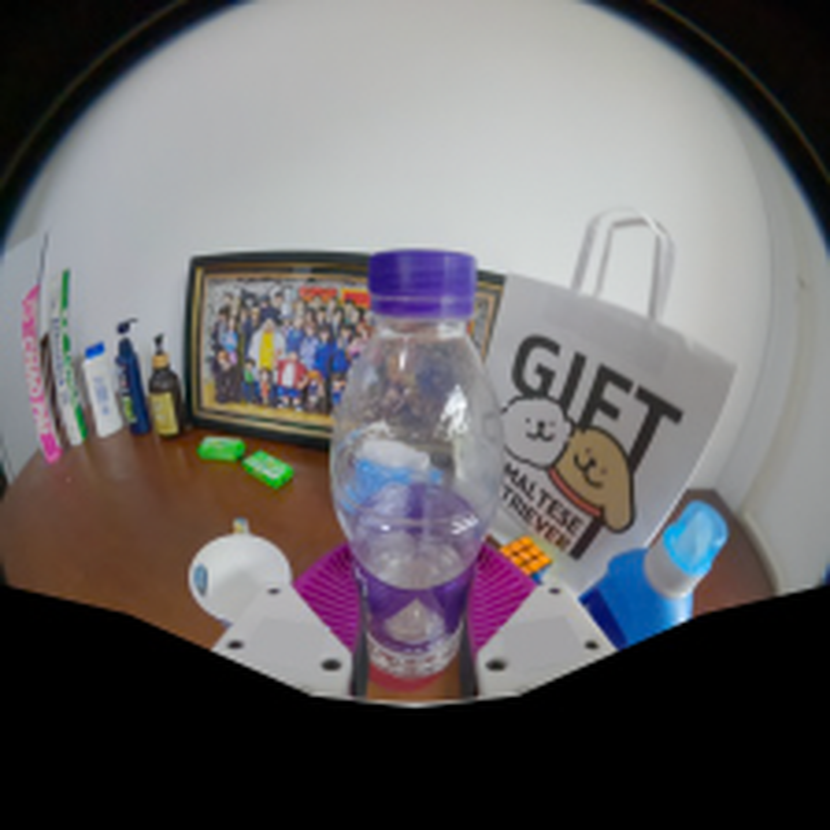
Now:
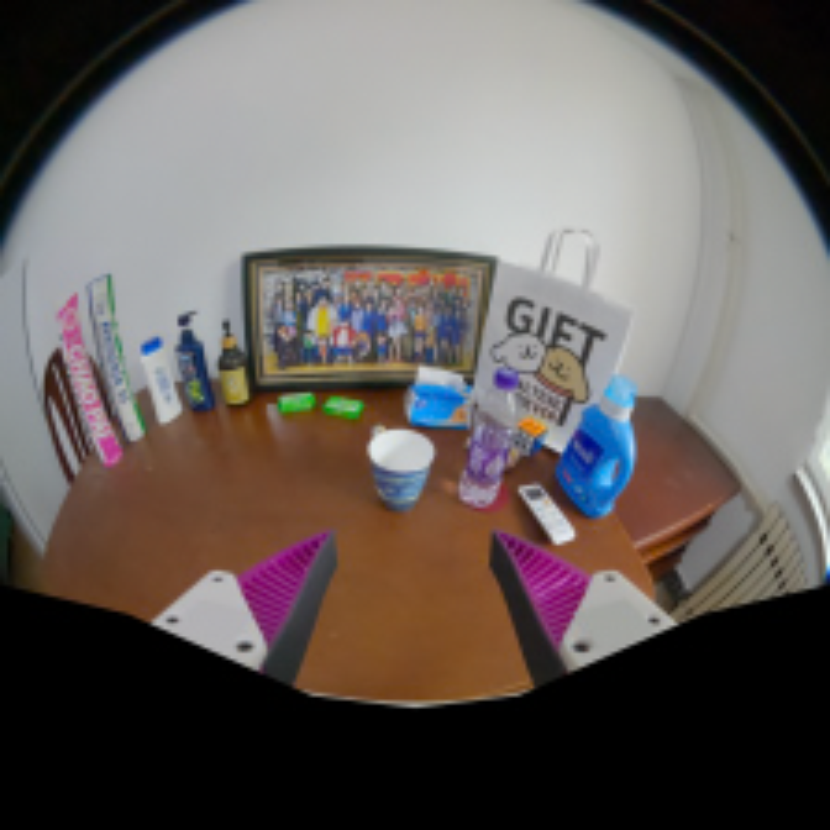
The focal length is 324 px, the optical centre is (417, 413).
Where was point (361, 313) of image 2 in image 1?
[314, 343]
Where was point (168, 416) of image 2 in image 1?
[106, 430]
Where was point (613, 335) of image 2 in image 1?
[693, 413]
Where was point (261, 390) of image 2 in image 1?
[196, 425]
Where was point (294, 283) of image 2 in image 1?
[242, 297]
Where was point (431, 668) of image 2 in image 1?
out of view
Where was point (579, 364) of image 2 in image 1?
[626, 466]
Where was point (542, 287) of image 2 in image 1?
[576, 317]
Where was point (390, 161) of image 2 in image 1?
[377, 145]
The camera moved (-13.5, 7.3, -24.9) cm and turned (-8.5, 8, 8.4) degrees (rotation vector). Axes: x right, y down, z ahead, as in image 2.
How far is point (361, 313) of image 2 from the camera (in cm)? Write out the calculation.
In image 1: (314, 343)
Lens distortion: small
Corrected for the turn = (314, 343) rotated by (8.5, -8, -8.4) degrees = (242, 306)
Disparity in x = 242 - 361 = -119 px
Pixels from centre = 242 - 417 = -175 px
Depth = (focal length × move right - pixels from centre × move ahead) / disparity = (324 × (-13.5) - (-175) × (-24.9)) / (-119) = (-4374 - 4357.5) / (-119) = -8731.5 / (-119) = 73.4 cm
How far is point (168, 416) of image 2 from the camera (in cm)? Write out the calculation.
In image 1: (106, 430)
Lens distortion: too large to triangulate
Depth ≈ 60.3 cm
